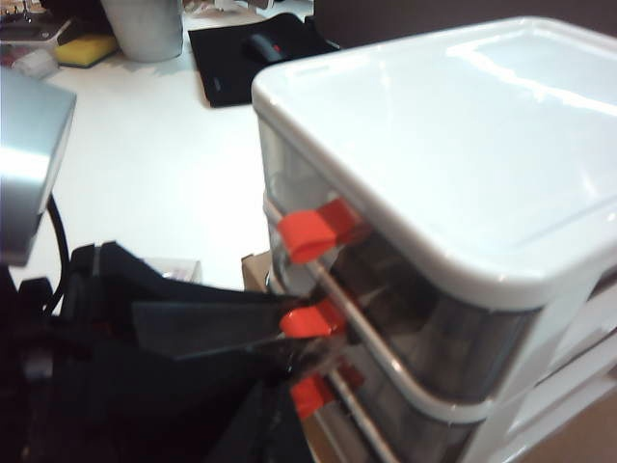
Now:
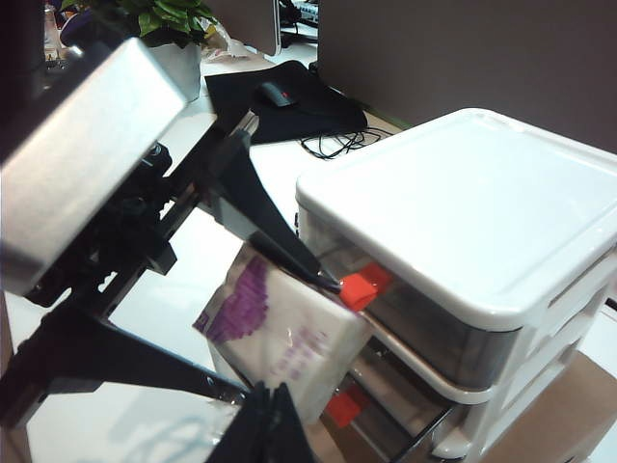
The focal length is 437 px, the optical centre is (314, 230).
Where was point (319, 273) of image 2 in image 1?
moved
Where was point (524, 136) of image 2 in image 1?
[601, 54]
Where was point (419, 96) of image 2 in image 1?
hidden
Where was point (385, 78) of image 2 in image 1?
[389, 28]
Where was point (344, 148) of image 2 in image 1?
hidden
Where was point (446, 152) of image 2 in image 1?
[494, 72]
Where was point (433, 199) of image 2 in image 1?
[484, 133]
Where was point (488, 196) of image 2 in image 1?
[570, 129]
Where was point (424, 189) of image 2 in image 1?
[468, 120]
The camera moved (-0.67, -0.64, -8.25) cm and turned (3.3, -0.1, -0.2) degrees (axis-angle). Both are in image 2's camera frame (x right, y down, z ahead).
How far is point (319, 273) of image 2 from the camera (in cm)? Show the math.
Same point in image 1: it moved, so can't triangulate
Depth by eye ≈ 20.5 cm
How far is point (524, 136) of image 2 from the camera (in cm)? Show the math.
Same point in image 1: (601, 54)
Lens distortion: small
Corrected for the turn = (601, 54) rotated by (-3.3, 0.1, 0.2) degrees = (597, 83)
Disparity in x = 597 − 524 = 73 px
Pixels from centre = 597 − 314 = 283 px
Depth = (focal length × move right − pixels from centre × move ahead) ÷ disparity = (437 × (-0.67) − 283 × (-8.25)) ÷ 73 = (-292.79 − (-2334.75)) ÷ 73 = 2041.96 ÷ 73 = 28.0 cm
